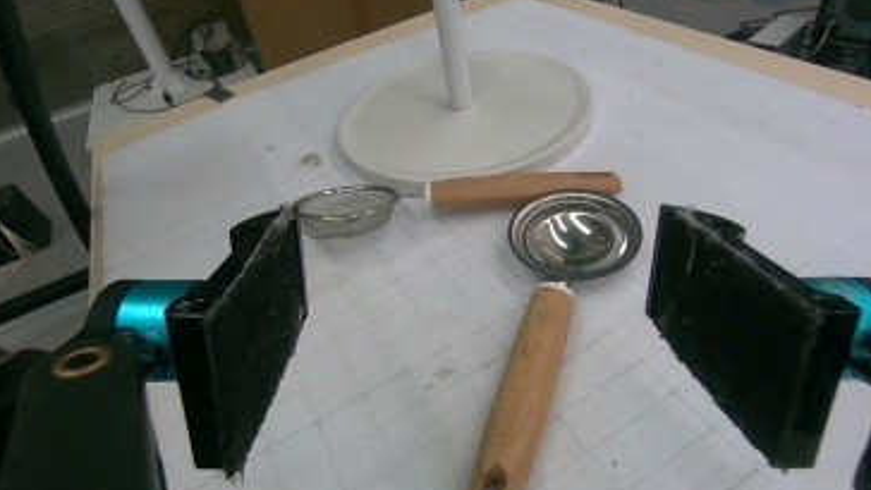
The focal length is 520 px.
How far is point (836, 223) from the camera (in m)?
0.274
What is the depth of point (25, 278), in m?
1.488
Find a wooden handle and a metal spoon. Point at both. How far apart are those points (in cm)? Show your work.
Wooden handle: at (503, 190), depth ≈ 31.8 cm
Metal spoon: at (577, 230), depth ≈ 29.0 cm
Gap across the image ≈ 4.4 cm
Depth gap = 31.8 - 29.0 = 2.8 cm
Distance = √(gap across the image² + depth gap²) = √(4.4² + 2.8²) = 5.2 cm
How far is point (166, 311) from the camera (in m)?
0.067
